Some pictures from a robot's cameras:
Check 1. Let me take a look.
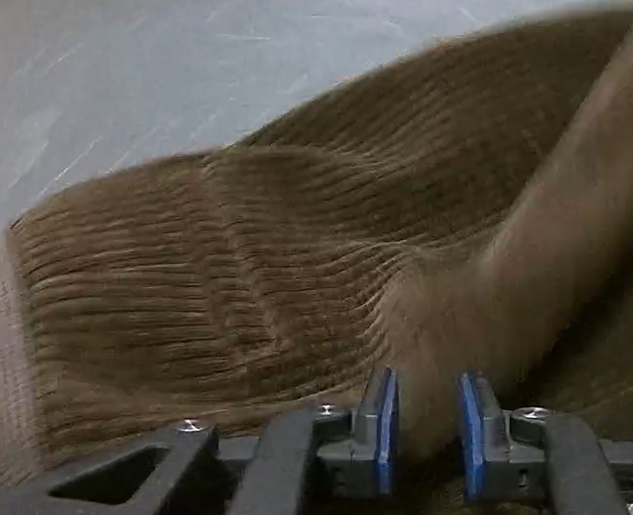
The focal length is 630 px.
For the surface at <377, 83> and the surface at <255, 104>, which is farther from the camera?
The surface at <255, 104>.
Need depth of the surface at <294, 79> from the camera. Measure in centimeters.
It's roughly 39.0 centimetres from the lens.
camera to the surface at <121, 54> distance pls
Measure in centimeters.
45.0 centimetres from the camera.
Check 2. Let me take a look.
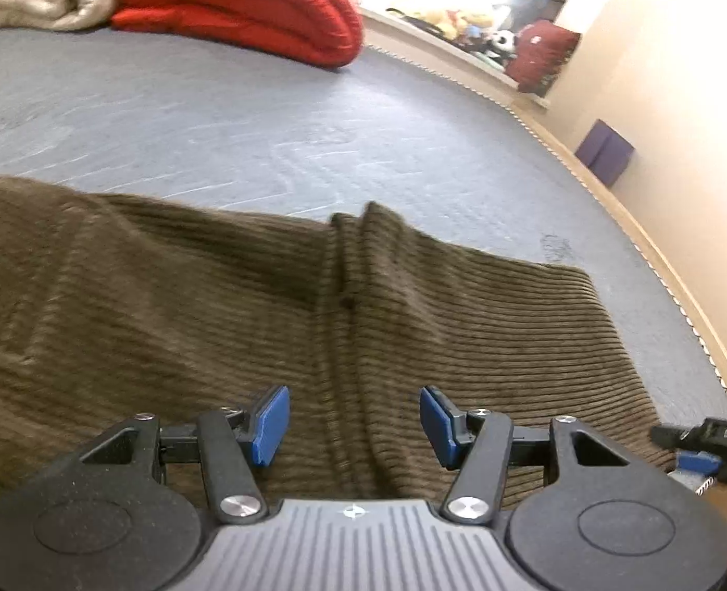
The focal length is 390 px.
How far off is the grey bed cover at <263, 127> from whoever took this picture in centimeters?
Estimated at 43.4 centimetres.
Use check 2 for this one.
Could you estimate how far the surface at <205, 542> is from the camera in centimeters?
It's 5.1 centimetres away.
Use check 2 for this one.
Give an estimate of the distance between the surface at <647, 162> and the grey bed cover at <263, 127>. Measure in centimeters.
Somewhere around 150.2 centimetres.
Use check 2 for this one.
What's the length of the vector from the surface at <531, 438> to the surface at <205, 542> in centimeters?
My estimate is 8.0 centimetres.
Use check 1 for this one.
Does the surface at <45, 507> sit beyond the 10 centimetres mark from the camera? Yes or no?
No.
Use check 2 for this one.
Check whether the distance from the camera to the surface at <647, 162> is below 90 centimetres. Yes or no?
No.
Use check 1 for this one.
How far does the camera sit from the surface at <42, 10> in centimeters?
Roughly 53.4 centimetres from the viewpoint.
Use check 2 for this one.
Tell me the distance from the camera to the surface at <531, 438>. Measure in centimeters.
The surface at <531, 438> sits about 9.0 centimetres away.
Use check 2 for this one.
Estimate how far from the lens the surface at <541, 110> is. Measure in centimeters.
Its depth is about 139.6 centimetres.
